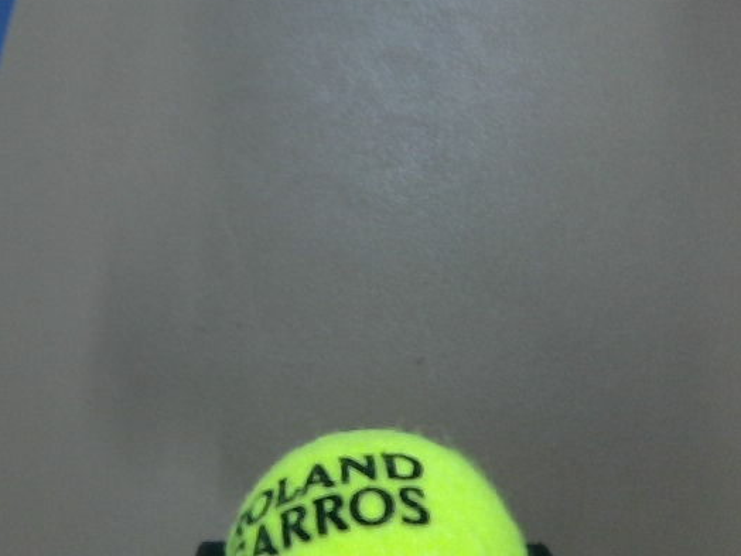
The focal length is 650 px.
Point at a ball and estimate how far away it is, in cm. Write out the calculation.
Location: (369, 491)
Edge pixels: (249, 493), (497, 493)
Size in the image = 497 − 249 = 248 px
Real size ≈ 5.2 cm
Depth = focal length × real size / size in the image = 650 × 5.2 / 248 = 13.6 cm
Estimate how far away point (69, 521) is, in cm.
19.0
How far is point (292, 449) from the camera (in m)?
0.193
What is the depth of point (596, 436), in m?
0.190
